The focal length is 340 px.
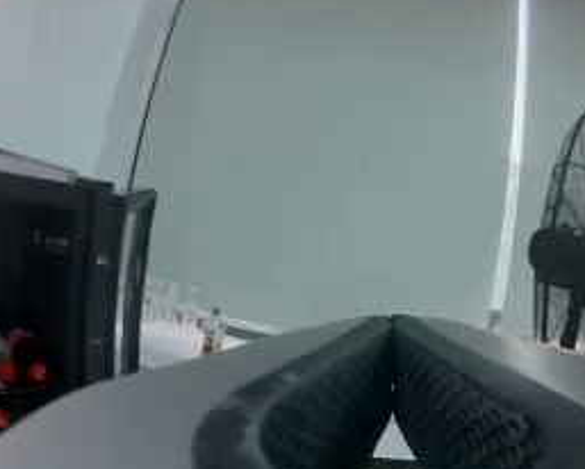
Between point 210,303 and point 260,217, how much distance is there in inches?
19.51

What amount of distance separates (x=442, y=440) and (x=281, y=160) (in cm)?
163.2

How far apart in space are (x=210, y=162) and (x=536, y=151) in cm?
165.9

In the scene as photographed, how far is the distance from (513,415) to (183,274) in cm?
182.4

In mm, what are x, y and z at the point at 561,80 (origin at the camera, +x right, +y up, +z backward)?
(1411, 780, -1338)

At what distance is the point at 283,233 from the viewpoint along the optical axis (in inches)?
66.65

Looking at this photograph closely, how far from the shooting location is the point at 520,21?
1.364m

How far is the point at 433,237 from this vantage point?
1.573m

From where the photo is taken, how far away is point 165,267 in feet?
5.897

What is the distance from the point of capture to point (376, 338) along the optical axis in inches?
4.09

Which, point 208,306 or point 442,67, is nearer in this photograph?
point 442,67

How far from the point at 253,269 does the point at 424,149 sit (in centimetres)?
101.1

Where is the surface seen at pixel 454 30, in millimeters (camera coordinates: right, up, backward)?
(808, 1055, -1444)

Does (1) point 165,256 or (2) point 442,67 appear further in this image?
(1) point 165,256

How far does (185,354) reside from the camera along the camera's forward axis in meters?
1.637

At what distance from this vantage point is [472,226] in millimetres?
1536

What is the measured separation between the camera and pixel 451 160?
4.980ft

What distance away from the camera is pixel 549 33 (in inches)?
51.90

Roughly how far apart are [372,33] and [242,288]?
56.53 inches

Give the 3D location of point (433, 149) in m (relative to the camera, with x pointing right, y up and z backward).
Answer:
(0.671, 0.400, -1.528)
